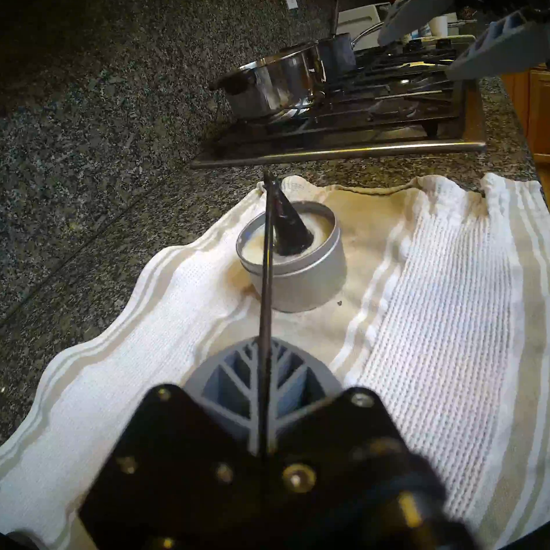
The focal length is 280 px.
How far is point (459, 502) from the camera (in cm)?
10.0
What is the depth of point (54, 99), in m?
0.391
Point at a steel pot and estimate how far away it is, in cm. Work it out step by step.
Pixel: (281, 83)
Edges: (228, 102), (323, 69)
Size in pixels = √((323 - 228)² + (102 - 69)²) = 101 px
True size ≈ 18.3 cm
Depth = focal length × true size / size in pixels = 280 × 18.3 / 101 = 50.7 cm
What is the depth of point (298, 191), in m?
0.335
